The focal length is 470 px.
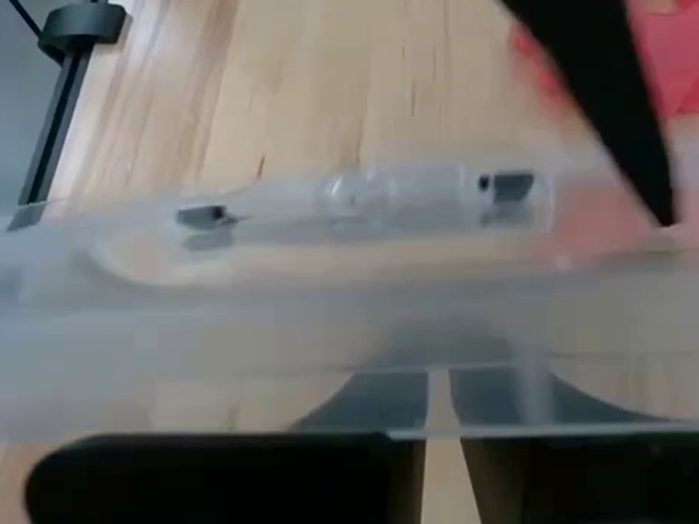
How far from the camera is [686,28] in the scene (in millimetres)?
201

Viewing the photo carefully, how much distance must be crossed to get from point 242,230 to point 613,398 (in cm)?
18.3

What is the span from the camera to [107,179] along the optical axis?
0.928 ft

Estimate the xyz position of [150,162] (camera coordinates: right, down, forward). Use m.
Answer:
(-0.112, -0.057, 0.278)

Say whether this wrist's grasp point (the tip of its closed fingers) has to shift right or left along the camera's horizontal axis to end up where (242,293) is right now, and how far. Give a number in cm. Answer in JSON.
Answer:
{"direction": "left", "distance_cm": 7.1}

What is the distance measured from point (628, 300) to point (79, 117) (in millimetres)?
321

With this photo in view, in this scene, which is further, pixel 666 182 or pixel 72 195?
pixel 72 195

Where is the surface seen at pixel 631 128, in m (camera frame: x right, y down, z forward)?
(0.043, -0.020, 0.068)

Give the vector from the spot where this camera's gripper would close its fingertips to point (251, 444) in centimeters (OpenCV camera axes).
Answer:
(-2.7, -0.4, -7.2)

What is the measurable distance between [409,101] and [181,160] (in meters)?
0.131

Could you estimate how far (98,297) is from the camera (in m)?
0.250

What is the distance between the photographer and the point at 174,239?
0.253m

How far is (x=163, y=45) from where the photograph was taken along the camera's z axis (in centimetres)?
30.5

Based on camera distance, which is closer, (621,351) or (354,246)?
(621,351)

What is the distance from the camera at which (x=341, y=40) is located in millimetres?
270

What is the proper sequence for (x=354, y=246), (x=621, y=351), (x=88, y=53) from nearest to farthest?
(x=621, y=351), (x=354, y=246), (x=88, y=53)

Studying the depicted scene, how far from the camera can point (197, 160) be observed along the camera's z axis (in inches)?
10.62

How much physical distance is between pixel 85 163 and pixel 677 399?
1.060 feet

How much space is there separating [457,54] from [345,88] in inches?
2.46

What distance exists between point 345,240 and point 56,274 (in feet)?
0.513

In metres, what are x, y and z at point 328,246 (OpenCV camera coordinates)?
(-0.010, -0.007, 0.232)

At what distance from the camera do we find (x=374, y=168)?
23.8 cm

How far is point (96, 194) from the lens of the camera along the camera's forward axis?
281 millimetres

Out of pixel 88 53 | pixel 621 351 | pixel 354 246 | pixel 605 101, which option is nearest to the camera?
pixel 605 101

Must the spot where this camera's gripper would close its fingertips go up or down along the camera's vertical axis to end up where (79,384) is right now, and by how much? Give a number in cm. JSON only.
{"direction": "down", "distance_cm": 4.2}

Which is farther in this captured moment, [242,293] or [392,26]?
[392,26]

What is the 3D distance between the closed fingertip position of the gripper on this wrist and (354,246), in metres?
0.125
